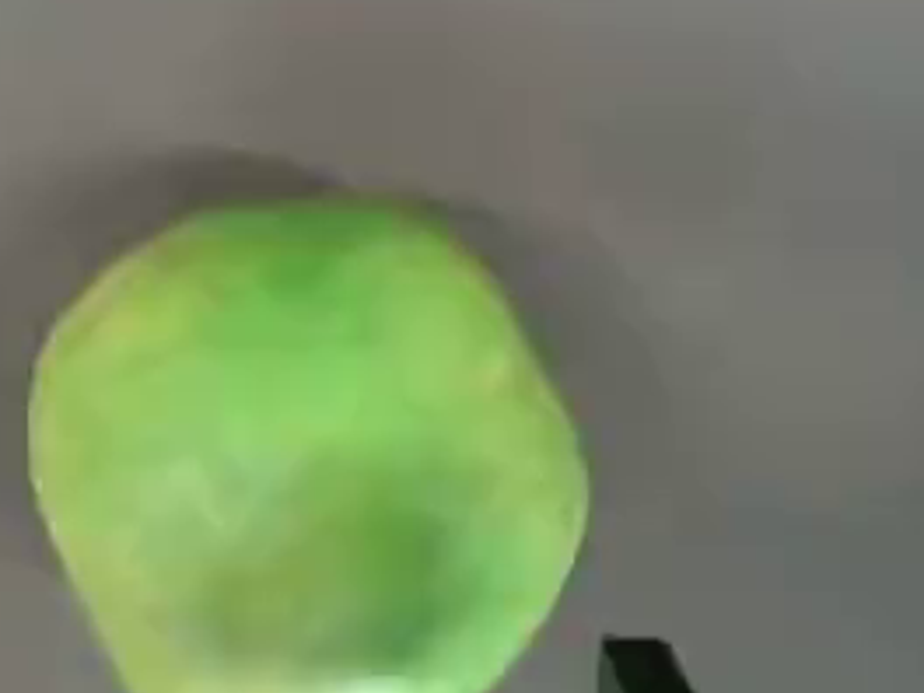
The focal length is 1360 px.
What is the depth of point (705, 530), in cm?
24.1
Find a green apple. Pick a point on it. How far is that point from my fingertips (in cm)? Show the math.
Where the fingertips would meet: pixel (214, 659), depth ~ 15.6 cm
Green apple: pixel (306, 463), depth ~ 17.4 cm
Forward = object depth - fingertip depth = 17.4 - 15.6 = 1.8 cm
Right of the fingertips ~ 1.1 cm
Down from the fingertips ~ -1.9 cm
Straight-line distance = sqrt(forward**2 + right**2 + down**2) = sqrt(1.8**2 + 1.1**2 + (-1.9)**2) = 2.8 cm
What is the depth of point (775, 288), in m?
0.23
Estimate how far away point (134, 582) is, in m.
0.18
